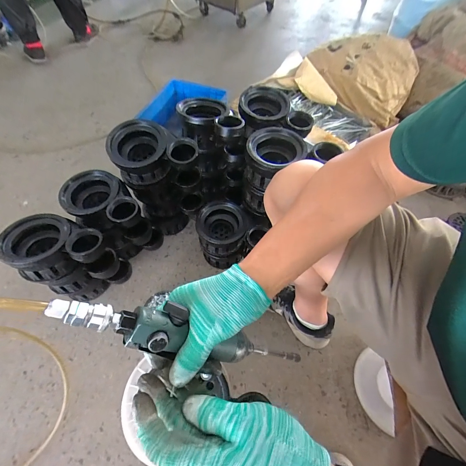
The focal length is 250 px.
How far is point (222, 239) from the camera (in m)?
0.730
